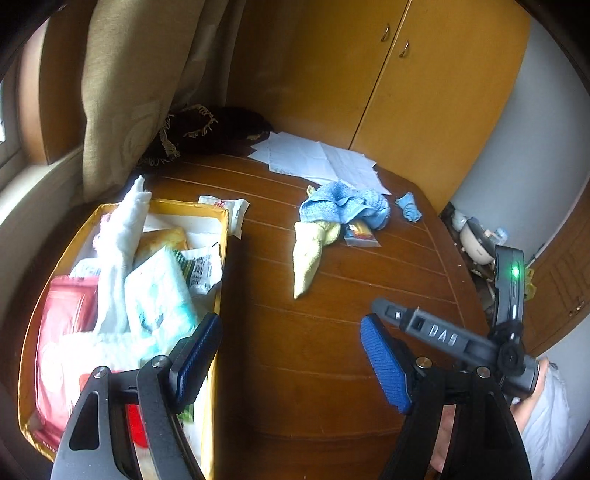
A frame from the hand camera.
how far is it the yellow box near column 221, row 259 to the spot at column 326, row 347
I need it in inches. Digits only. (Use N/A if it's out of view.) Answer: 5.4
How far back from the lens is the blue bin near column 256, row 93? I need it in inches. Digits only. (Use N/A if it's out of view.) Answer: N/A
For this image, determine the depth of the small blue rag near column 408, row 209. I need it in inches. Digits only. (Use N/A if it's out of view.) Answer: 17.8
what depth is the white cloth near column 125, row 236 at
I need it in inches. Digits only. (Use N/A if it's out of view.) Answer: 6.6
